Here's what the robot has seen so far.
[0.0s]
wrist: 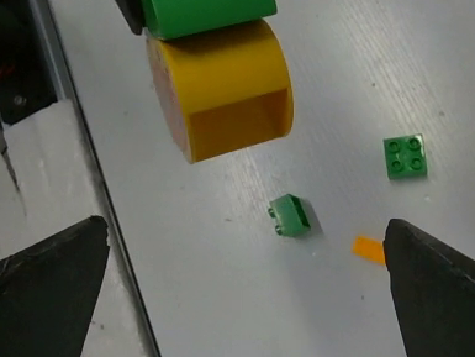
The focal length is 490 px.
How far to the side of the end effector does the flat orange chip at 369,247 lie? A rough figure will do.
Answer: Right 94 mm.
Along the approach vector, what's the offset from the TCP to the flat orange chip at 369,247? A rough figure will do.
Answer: Approx. 128 mm.
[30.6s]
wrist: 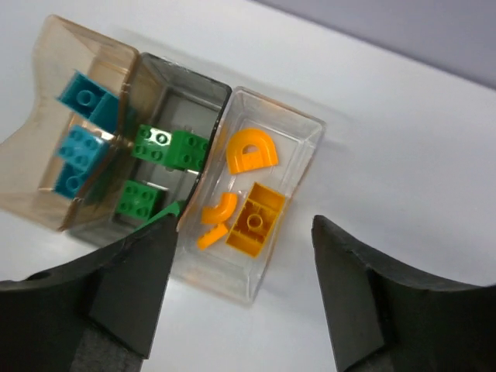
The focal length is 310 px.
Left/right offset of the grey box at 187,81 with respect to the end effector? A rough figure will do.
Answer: Left 55 mm.
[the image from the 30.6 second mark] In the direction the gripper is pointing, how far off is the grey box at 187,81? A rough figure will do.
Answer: Approx. 159 mm.
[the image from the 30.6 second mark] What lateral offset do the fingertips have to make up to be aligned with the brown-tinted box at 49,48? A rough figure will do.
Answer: Left 166 mm.
